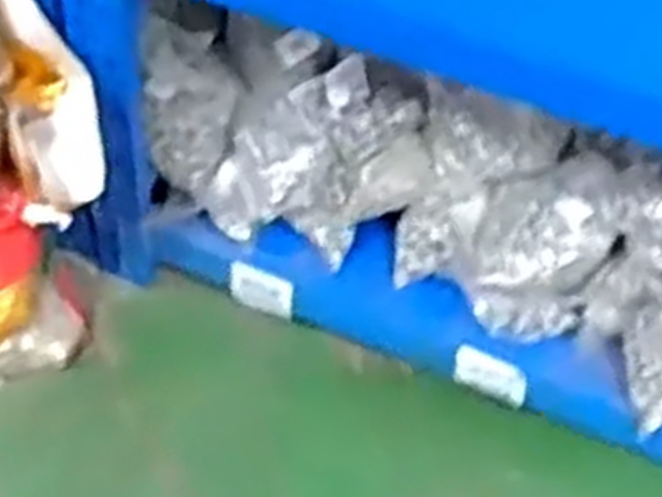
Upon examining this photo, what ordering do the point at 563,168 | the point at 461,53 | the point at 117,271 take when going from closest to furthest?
the point at 461,53 < the point at 563,168 < the point at 117,271

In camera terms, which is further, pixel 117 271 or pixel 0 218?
pixel 117 271

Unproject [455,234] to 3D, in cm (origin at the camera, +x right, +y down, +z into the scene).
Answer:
(14.2, -1.7, 147.7)

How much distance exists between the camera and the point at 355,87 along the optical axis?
1.528 m

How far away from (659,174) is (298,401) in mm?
488

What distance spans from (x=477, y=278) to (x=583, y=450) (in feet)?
0.796

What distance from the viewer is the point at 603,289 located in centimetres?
143.9

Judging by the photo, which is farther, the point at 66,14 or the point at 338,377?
the point at 338,377

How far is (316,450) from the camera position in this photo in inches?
58.54

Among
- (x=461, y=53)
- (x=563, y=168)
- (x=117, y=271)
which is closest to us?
(x=461, y=53)

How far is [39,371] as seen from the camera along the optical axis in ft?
5.086

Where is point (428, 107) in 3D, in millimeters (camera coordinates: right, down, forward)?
(112, -162, 1476)

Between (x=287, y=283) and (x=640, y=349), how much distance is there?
41.7 centimetres

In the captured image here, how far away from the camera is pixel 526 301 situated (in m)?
1.459

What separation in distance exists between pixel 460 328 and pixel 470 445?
134 millimetres

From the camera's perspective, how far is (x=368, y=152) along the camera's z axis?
1.536 m

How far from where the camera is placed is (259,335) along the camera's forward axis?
1.565 metres

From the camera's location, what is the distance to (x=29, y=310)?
4.969 feet

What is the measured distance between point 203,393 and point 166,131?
312 millimetres

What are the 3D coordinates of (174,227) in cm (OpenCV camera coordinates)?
(-19.1, -2.6, 157.4)

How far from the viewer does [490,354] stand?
4.827ft

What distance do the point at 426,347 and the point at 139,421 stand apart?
34.7 cm
